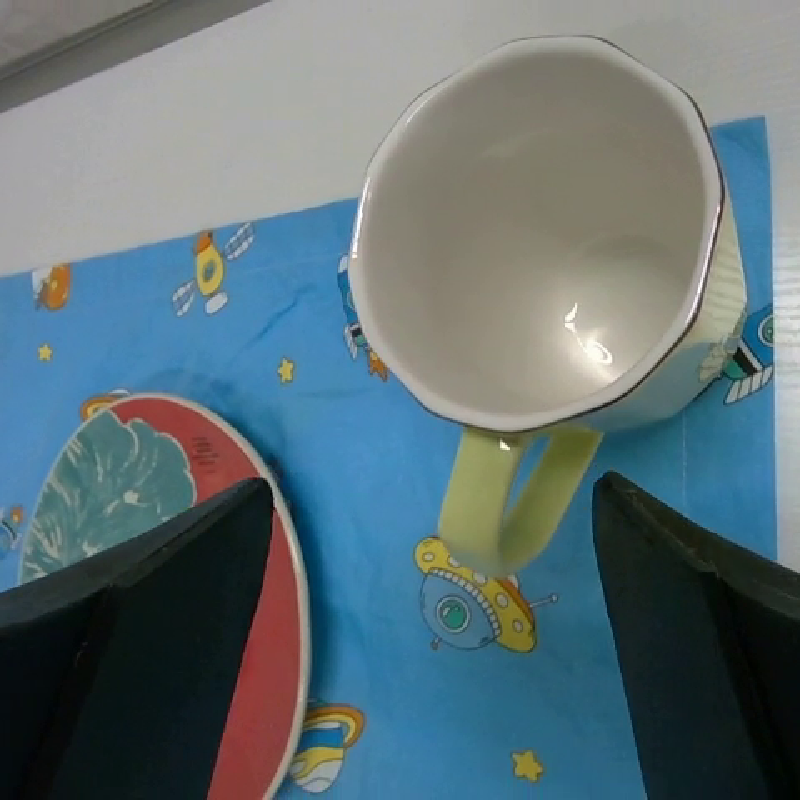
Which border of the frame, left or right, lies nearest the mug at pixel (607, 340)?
right
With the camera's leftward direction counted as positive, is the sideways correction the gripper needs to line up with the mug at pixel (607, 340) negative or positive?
negative
